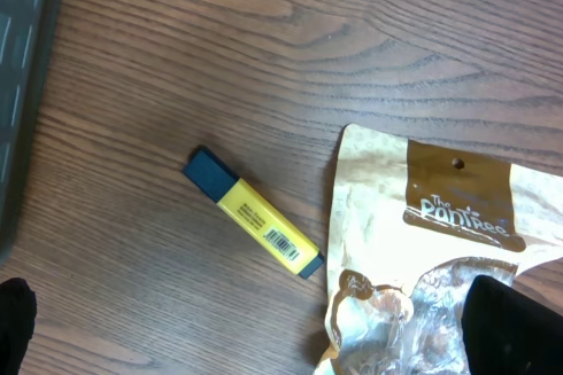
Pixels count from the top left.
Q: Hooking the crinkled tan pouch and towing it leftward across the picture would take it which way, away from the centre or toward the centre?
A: toward the centre
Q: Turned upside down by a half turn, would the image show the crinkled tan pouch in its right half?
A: no
